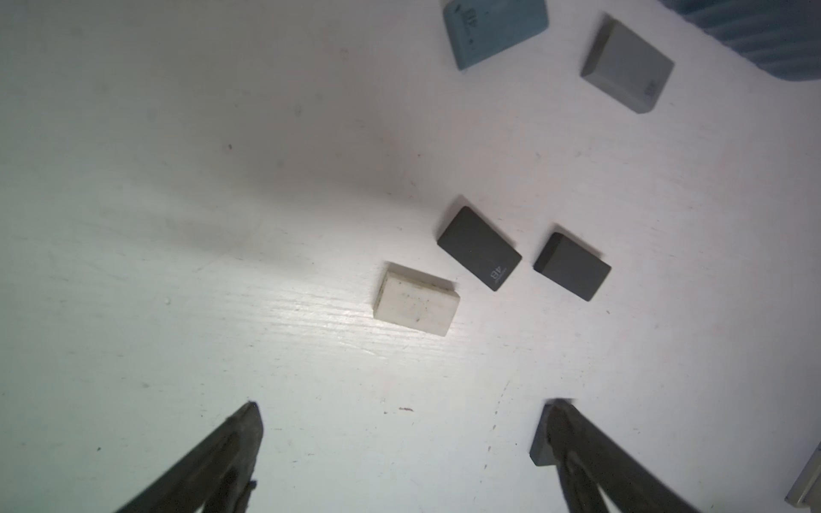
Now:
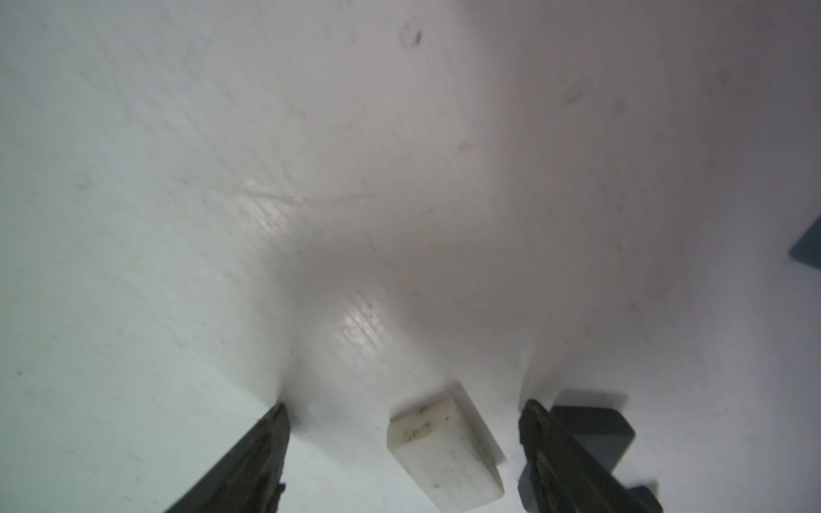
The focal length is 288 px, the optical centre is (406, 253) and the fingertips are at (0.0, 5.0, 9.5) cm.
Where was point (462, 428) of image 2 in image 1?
[396, 278]
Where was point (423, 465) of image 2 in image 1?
[398, 313]
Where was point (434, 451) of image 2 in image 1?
[395, 300]
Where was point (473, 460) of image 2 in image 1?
[418, 289]
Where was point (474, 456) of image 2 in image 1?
[417, 287]
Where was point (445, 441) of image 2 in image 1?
[394, 291]
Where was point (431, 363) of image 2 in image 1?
[360, 263]
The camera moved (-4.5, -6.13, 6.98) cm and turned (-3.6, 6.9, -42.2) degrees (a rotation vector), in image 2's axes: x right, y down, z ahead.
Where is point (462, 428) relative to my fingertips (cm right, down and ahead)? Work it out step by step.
In image 1: (396, 278)
Lens distortion: small
Without the rotation = (396, 278) rotated by (3.6, -6.9, 42.2) degrees = (356, 236)
Parallax in y = 236 - 428 = -192 px
Pixels from centre = 236 - 253 = -17 px
Depth = (focal length * move down - pixels from centre * move ahead) / parallax = (288 * (-6.13) - (-17) * 6.98) / (-192) = (-1765.44 - (-118.66)) / (-192) = -1646.78 / (-192) = 8.6 cm
Right of the camera ~ 1.7 cm
Down from the camera ~ 4.9 cm
From the fingertips = (right, down, depth) - fingertips = (1.7, 4.9, 8.6) - (0.0, 5.0, 9.5) = (1.7, -0.1, -0.9) cm
Between the fingers? yes
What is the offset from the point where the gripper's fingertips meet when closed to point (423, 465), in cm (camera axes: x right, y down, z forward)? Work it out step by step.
In image 1: (398, 313)
Lens distortion: small
Without the rotation = (398, 313) rotated by (3.6, -6.9, 42.2) degrees = (334, 263)
Parallax in y = 263 - 465 = -202 px
Pixels from centre = 263 - 253 = 10 px
Depth = (focal length * move down - pixels from centre * move ahead) / parallax = (288 * (-6.13) - 10 * 6.98) / (-202) = (-1765.44 - 69.8) / (-202) = -1835.24 / (-202) = 9.1 cm
Right of the camera ~ 0.6 cm
Down from the camera ~ 6.3 cm
From the fingertips = (right, down, depth) - fingertips = (0.6, 6.3, 9.1) - (0.0, 5.0, 9.5) = (0.6, 1.3, -0.4) cm
Between the fingers? yes
